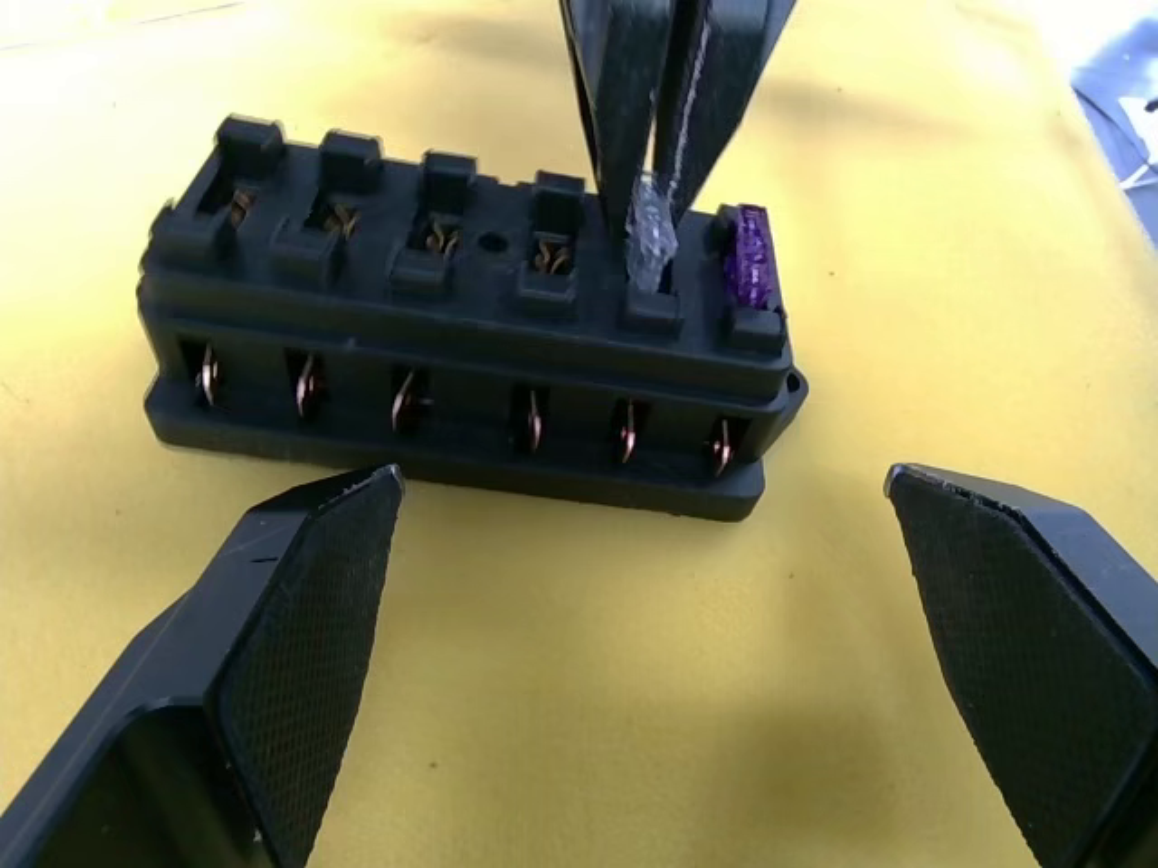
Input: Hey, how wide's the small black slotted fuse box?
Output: 48 mm
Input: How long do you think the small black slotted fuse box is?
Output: 87 mm
